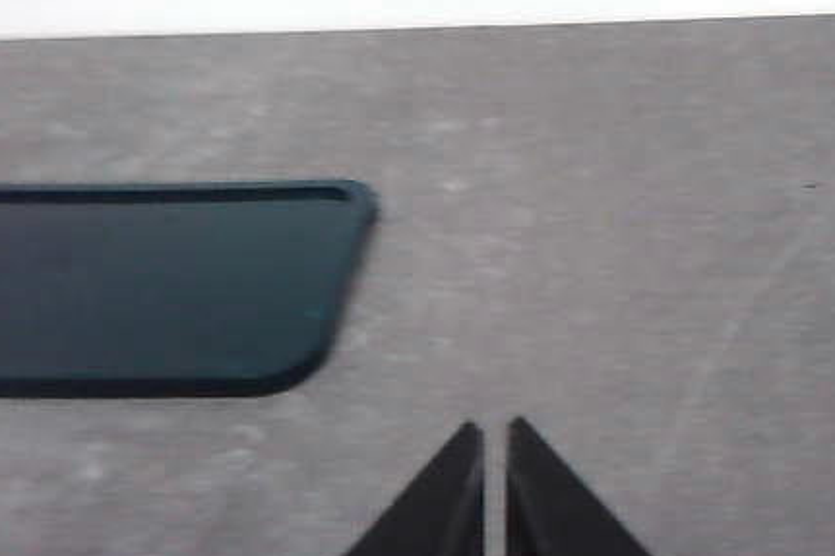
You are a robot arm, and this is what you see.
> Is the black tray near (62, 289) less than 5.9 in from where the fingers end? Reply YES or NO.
NO.
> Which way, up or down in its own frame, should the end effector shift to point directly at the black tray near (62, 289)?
Down.
